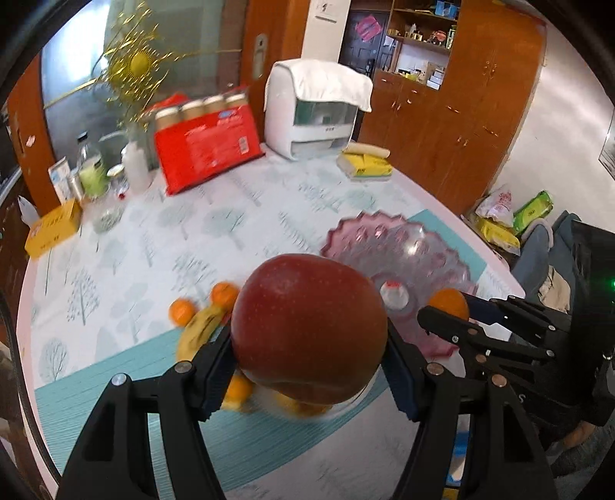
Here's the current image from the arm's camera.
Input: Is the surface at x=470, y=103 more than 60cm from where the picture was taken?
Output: Yes.
